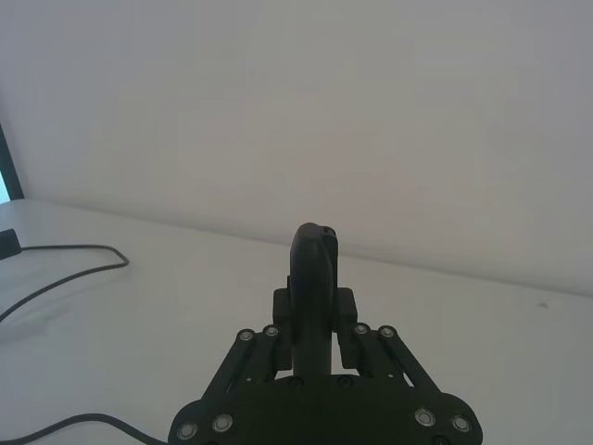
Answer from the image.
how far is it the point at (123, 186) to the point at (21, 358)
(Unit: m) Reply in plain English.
Straight-line distance, the point at (123, 186) to the point at (21, 358): 0.351 m.
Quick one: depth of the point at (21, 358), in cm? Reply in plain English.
From the lens, the point at (21, 358) is about 33.6 cm away.
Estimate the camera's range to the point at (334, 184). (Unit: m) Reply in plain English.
Looking through the camera, the point at (334, 184) is about 0.518 m away.
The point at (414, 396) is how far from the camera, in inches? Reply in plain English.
Along the camera's viewing axis, the point at (414, 396) is 4.2 in out.
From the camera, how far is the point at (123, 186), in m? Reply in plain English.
Relative to the camera, the point at (123, 186) sits at a depth of 0.629 m.
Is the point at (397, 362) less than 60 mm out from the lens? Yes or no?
no
